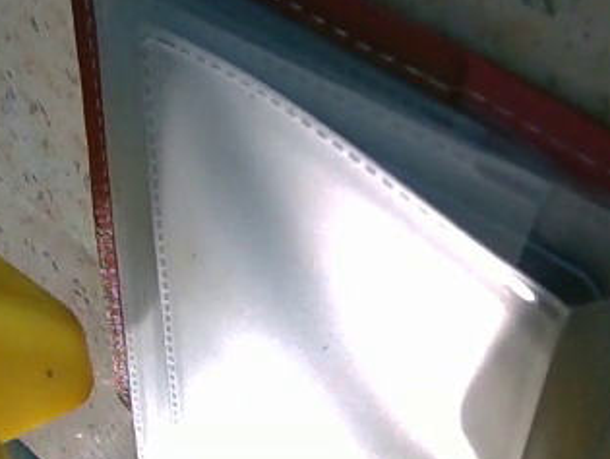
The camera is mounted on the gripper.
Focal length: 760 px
From where the camera is, is point column 171, row 337 the more distant one compared to point column 415, row 159?
A. No
B. Yes
-> B
Give an estimate of the distance between point column 132, row 181 and point column 430, row 262.
A. 0.06 metres
B. 0.03 metres
-> A
distance camera point column 430, row 262
A. 0.07 metres
B. 0.13 metres
-> A
